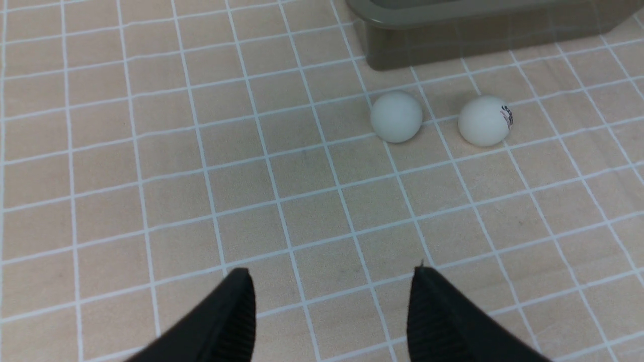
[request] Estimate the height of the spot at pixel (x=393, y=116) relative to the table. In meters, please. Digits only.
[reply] 0.032
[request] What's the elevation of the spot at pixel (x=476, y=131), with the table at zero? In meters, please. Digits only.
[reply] 0.024
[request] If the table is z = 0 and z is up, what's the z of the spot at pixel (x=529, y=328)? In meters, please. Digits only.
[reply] 0.000
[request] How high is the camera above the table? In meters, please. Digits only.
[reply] 0.309
